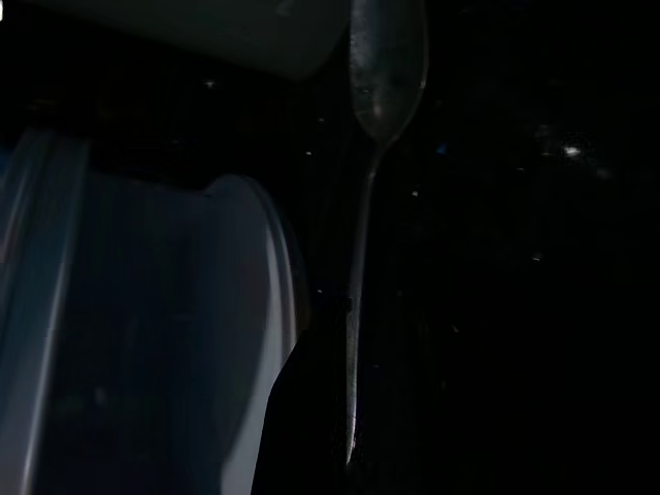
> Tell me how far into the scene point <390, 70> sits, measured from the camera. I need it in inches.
That's 4.6 inches.
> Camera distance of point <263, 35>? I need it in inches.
Approximately 7.3 inches.
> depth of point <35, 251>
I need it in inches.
Estimated at 4.9 inches.
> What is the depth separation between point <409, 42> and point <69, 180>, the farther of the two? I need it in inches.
Close to 1.2 inches.
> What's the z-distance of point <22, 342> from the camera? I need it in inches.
I'd say 4.6 inches.
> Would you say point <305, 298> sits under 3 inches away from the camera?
No
